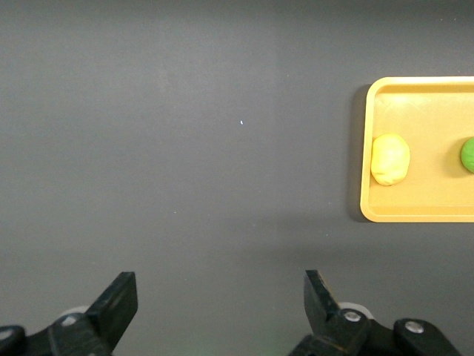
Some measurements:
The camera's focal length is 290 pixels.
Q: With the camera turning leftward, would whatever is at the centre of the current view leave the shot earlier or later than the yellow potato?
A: Later.
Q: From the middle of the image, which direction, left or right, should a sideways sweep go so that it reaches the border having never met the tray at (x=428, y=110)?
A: Left.
